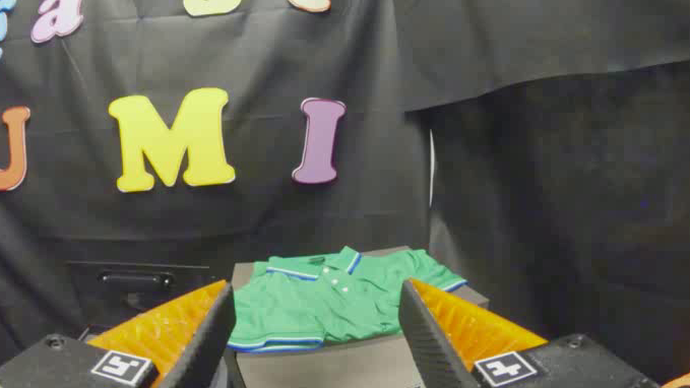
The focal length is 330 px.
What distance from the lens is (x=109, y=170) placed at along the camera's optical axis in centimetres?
80.2

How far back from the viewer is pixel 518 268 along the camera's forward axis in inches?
29.38

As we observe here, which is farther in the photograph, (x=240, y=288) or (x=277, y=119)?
(x=277, y=119)

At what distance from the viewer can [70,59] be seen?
667 mm

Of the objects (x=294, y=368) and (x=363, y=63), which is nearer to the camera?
(x=294, y=368)

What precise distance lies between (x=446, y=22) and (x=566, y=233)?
69.6 cm

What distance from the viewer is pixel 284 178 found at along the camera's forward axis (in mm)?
992

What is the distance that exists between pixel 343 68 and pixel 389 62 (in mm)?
164

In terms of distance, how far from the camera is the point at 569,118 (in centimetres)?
54.5

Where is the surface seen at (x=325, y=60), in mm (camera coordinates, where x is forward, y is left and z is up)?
(962, 58, 486)

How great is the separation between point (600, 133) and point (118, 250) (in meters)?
1.321

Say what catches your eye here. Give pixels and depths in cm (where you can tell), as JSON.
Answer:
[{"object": "green polo shirt", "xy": [330, 296], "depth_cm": 49.7}, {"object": "black cloth wall", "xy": [610, 194]}, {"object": "handle", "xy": [134, 280], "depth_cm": 58.8}]

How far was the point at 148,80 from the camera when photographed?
2.576 ft

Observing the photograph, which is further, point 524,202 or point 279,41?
point 279,41

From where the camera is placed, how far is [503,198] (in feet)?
2.570

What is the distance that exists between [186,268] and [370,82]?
84.2 centimetres

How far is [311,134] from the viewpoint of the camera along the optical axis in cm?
99.4

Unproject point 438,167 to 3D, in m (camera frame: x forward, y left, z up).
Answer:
(1.040, -0.307, 0.096)
